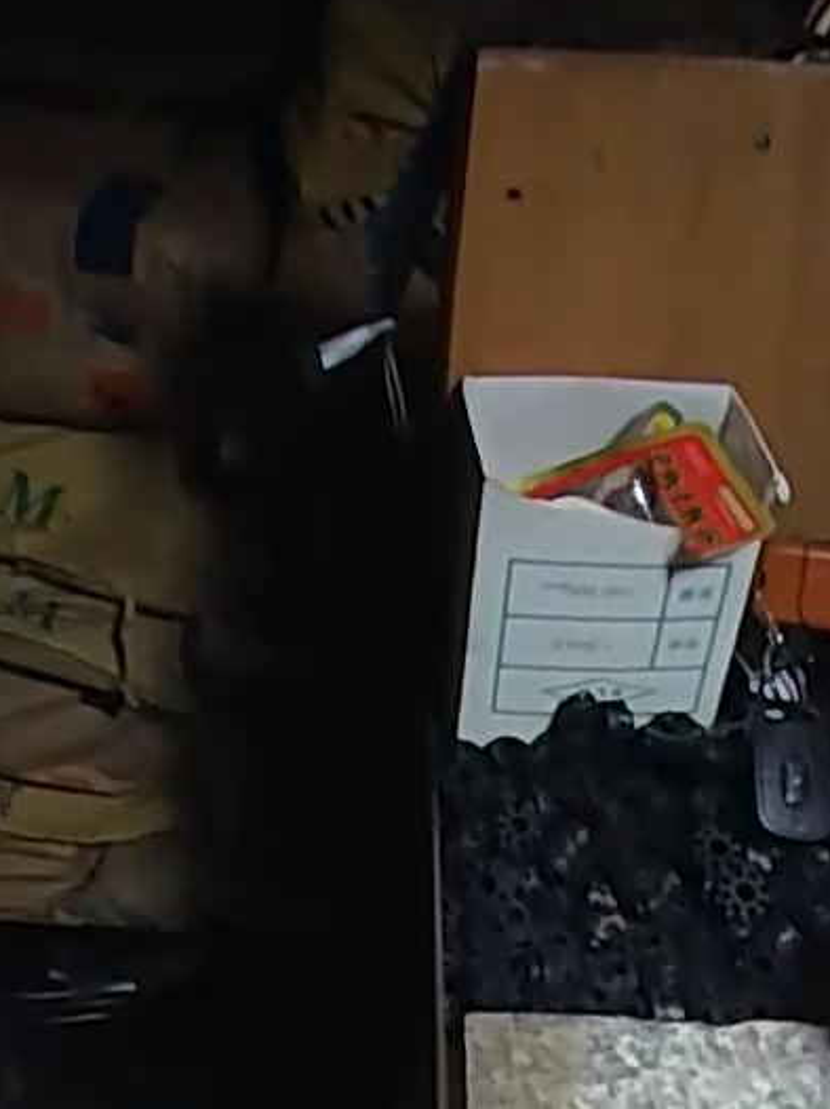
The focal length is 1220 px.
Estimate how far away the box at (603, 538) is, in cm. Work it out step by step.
Opposite edges: (529, 376), (529, 741)
True size ≈ 15.6 cm
Apparent size = 741 - 376 = 365 px
Depth = focal length * true size / apparent size = 1220 * 15.6 / 365 = 52.1 cm
